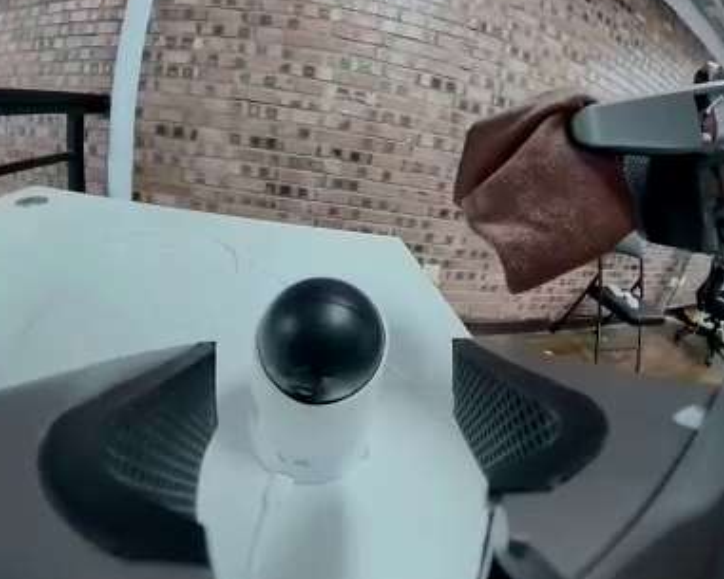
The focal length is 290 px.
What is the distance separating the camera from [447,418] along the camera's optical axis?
221 mm

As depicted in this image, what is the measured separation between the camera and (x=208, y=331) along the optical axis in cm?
24.5

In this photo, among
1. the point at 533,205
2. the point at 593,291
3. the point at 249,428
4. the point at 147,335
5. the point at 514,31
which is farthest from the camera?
the point at 593,291

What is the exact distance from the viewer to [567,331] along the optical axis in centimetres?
180.4

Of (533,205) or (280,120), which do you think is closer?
(533,205)

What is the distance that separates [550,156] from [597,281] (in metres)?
1.85

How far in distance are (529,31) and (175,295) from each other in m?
1.58

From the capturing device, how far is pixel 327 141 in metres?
1.00

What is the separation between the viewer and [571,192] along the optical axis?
0.14 meters

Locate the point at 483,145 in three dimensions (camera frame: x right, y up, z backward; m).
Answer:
(0.088, 0.096, -0.177)

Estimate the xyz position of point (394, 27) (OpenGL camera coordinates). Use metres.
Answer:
(0.146, 0.978, -0.797)

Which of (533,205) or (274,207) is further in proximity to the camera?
(274,207)

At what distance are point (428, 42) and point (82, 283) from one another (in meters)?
1.27

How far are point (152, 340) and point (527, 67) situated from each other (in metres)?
1.55

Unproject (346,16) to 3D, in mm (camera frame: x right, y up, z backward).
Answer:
(-40, 997, -750)

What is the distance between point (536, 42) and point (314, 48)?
1.02 metres

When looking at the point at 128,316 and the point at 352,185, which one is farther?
the point at 352,185

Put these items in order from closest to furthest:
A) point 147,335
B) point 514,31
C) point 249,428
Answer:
point 249,428 < point 147,335 < point 514,31

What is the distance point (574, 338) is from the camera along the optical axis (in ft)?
5.69

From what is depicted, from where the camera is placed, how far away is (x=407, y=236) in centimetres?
127.6

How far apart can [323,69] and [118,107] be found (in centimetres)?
78.4

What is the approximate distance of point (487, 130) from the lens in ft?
0.56

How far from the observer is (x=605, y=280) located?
157.7 centimetres
